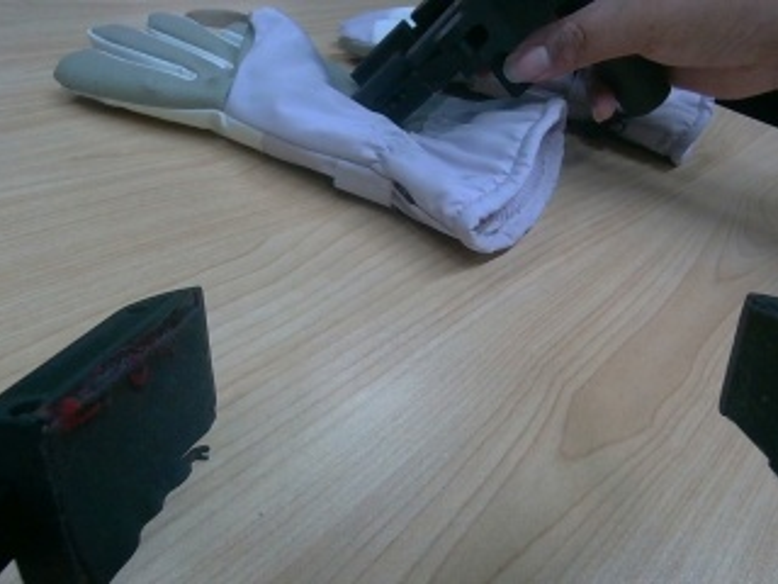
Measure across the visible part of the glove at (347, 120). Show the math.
Physical size ≈ 24.1 cm
Edge pixels: (90, 40), (552, 185)
Size in pixels = √((552 − 90)² + (185 − 40)²) = 484 px
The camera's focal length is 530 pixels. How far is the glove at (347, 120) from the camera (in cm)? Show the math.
Depth = focal length × physical size / size in pixels = 530 × 24.1 / 484 = 26.4 cm
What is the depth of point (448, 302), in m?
0.189
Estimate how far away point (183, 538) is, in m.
0.114
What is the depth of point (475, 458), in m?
0.141
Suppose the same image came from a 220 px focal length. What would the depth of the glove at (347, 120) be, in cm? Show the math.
Depth = focal length × physical size / size in pixels = 220 × 24.1 / 484 = 11.0 cm
